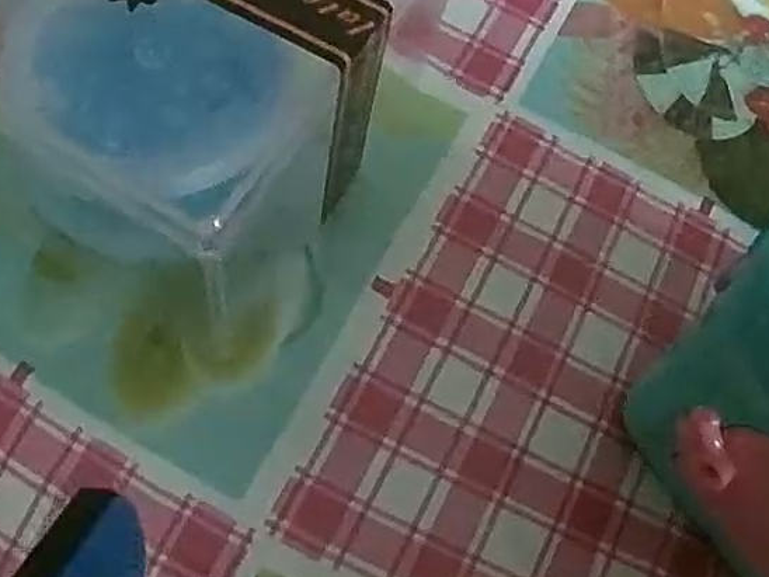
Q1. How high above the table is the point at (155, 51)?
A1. 5.8 centimetres

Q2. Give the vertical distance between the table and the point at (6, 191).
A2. 0.0 centimetres

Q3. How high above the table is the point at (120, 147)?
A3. 5.0 centimetres

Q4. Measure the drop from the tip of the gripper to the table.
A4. 4.8 centimetres

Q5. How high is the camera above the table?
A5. 17.7 centimetres

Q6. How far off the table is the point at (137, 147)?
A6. 5.0 centimetres

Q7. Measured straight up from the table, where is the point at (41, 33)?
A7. 5.8 centimetres

